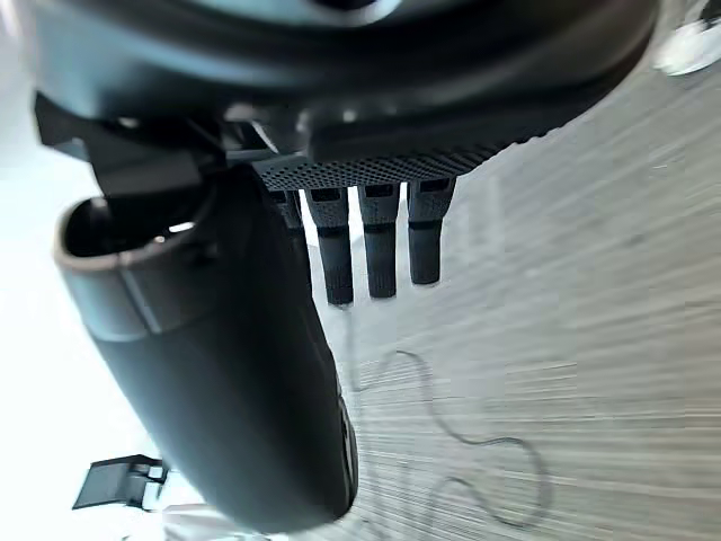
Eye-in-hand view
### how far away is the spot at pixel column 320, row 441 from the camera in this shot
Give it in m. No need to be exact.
Maybe 0.07 meters.

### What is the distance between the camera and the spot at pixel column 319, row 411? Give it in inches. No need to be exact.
3 inches or so.

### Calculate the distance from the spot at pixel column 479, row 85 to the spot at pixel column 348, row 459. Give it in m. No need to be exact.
Looks like 0.08 meters.

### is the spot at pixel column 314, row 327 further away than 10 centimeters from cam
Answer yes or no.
No

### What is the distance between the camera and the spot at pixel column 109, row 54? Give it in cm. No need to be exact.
The camera is 4 centimeters from the spot at pixel column 109, row 54.

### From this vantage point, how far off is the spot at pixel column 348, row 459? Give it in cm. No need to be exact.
That's 8 centimeters.

